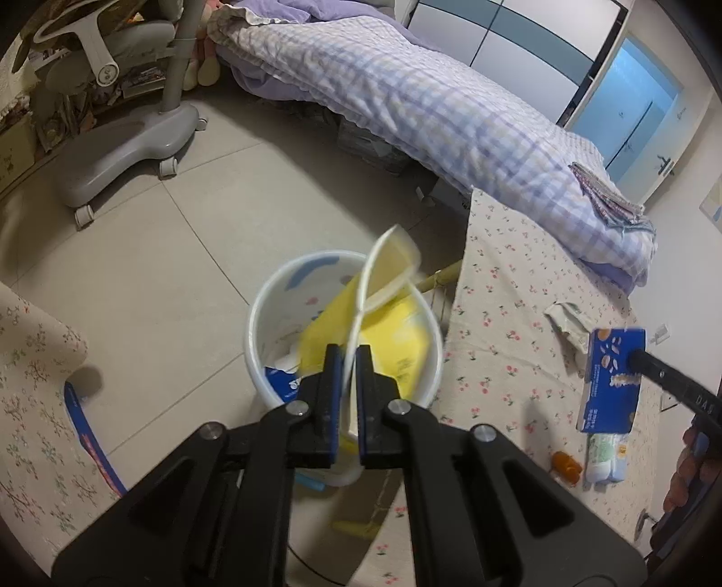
> How far from the camera would you say the spot at x=361, y=213 is?
Approximately 786 mm
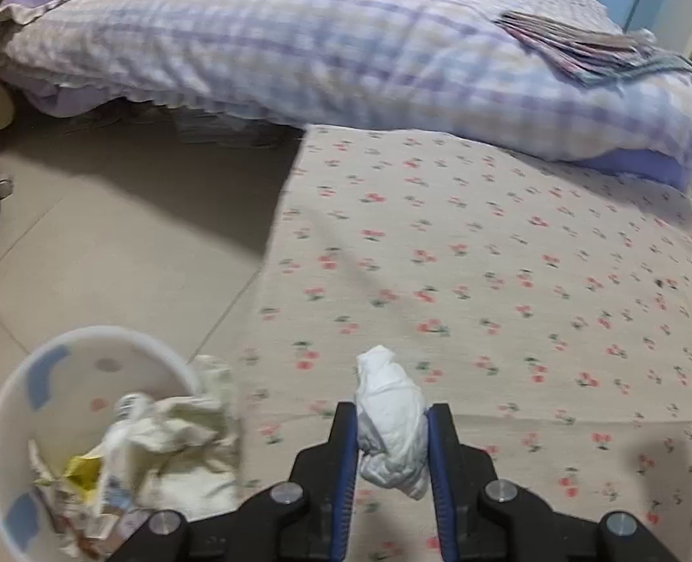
> How far from the camera would you say the spot at x=422, y=436 is?
Approximately 107 mm
